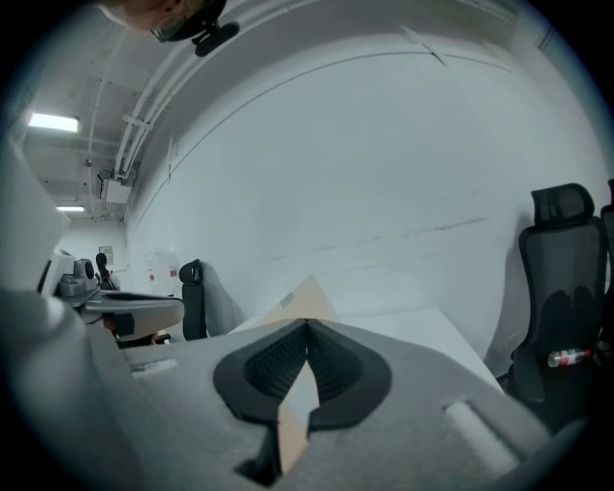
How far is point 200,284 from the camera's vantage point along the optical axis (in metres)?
0.776

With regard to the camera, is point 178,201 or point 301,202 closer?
point 301,202

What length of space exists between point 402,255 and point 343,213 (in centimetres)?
29.9

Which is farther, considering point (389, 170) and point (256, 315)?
point (256, 315)

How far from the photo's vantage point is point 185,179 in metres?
1.051

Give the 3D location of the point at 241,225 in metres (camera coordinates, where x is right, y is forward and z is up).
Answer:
(-0.384, 0.797, 0.101)

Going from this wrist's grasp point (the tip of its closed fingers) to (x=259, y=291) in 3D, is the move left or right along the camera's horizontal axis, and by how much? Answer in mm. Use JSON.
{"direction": "left", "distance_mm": 260}

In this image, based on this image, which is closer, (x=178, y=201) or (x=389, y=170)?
(x=389, y=170)

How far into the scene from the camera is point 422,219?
487 mm

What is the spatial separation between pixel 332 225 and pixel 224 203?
0.702 meters

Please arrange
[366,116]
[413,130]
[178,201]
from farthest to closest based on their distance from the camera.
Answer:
[178,201] → [366,116] → [413,130]

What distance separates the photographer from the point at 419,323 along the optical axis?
1.314ft

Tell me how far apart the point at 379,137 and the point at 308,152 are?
34.2 centimetres

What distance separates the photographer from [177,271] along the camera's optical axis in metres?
1.090

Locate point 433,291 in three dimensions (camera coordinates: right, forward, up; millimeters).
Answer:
(520, 468, -198)

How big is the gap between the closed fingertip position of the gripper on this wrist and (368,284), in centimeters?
54.5

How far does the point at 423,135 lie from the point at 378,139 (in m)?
0.219

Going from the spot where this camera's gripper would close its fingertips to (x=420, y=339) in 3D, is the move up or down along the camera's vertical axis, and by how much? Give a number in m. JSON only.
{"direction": "down", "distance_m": 0.265}

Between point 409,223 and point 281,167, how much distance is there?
2.153 feet

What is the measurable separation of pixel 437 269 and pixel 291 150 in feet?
2.887

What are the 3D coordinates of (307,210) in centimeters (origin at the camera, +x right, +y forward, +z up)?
(0.2, 65.7, 15.1)

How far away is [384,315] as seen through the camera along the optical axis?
53.2 centimetres

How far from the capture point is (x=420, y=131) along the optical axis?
1.500ft

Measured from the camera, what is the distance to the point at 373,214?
0.557 metres

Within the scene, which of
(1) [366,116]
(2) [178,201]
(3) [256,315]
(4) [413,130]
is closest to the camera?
(4) [413,130]

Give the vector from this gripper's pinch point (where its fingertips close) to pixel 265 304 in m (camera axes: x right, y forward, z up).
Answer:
(-0.227, 0.651, -0.291)

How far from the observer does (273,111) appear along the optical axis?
0.707 metres
